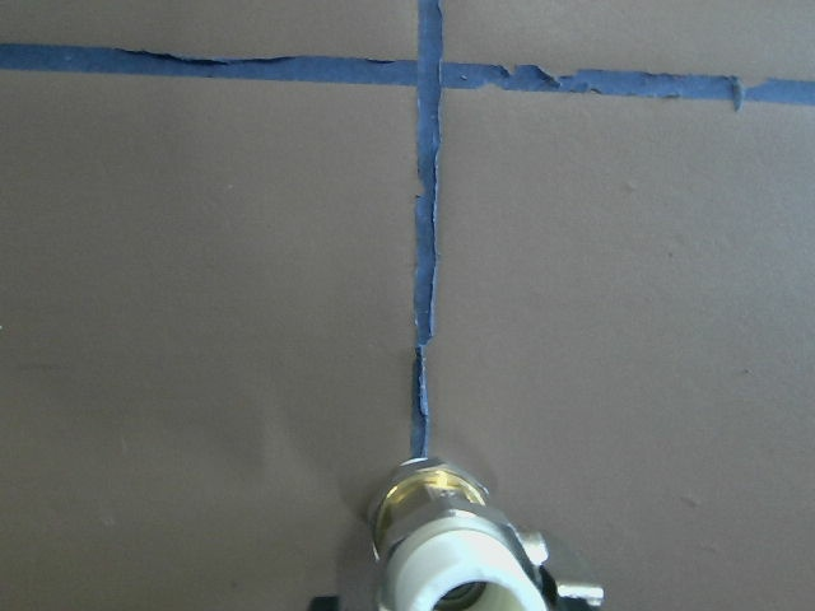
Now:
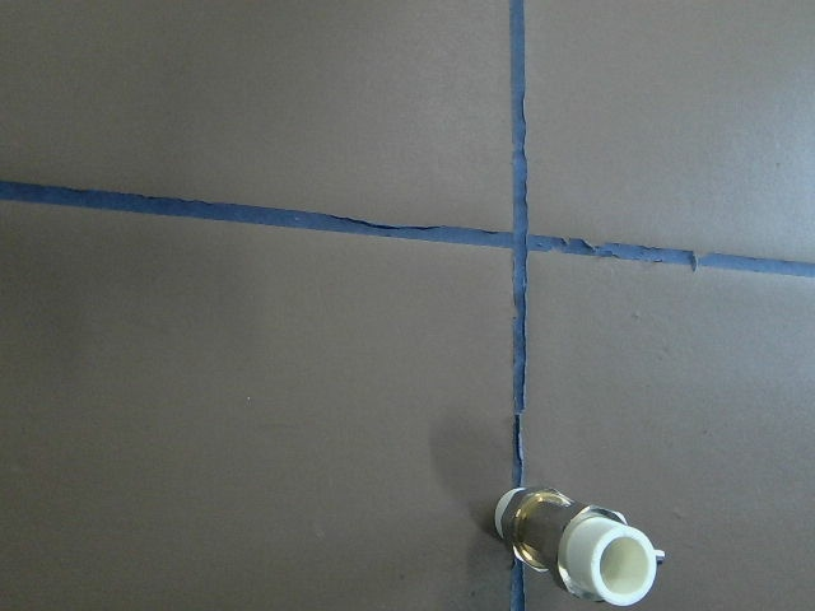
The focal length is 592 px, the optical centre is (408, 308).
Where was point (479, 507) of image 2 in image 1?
[355, 486]
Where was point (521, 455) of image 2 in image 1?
[425, 408]
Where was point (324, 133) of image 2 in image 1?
out of view
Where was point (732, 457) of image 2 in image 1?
[794, 413]
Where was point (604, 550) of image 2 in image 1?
[438, 602]
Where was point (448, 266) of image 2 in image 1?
[307, 119]
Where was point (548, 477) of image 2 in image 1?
[469, 443]
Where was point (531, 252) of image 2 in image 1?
[448, 91]
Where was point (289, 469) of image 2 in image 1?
[62, 426]
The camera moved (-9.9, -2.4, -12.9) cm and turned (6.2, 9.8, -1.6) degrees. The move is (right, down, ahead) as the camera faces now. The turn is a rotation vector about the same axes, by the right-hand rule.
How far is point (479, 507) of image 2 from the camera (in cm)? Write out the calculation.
In image 1: (355, 486)
Lens distortion: small
With the camera's turn undone = (355, 486) rotated by (-6.2, -9.8, 1.6) degrees = (240, 563)
Disparity in x = 240 - 479 = -239 px
Pixels from centre = 240 - 408 = -168 px
Depth = (focal length * move right - pixels from centre * move ahead) / disparity = (592 * (-9.9) - (-168) * (-12.9)) / (-239) = (-5860.8 - 2167.2) / (-239) = -8028 / (-239) = 33.6 cm
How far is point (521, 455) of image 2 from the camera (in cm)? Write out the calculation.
In image 1: (425, 408)
Lens distortion: small
With the camera's turn undone = (425, 408) rotated by (-6.2, -9.8, 1.6) degrees = (318, 476)
Disparity in x = 318 - 521 = -203 px
Pixels from centre = 318 - 408 = -90 px
Depth = (focal length * move right - pixels from centre * move ahead) / disparity = (592 * (-9.9) - (-90) * (-12.9)) / (-203) = (-5860.8 - 1161) / (-203) = -7021.8 / (-203) = 34.6 cm
